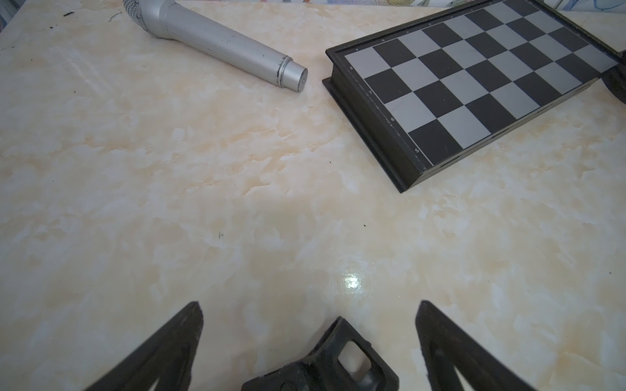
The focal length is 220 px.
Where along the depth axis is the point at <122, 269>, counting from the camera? Approx. 0.167 metres
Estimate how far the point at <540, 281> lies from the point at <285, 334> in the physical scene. Approx. 0.215 metres
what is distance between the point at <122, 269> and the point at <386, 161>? Approx. 0.236 metres
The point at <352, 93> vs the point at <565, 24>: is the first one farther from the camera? No
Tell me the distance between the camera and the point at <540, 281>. Approx. 0.185 metres
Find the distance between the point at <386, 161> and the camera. Approx. 0.211 metres
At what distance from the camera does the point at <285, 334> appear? Approx. 0.158 metres
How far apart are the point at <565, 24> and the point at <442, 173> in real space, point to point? Approx. 0.268 metres
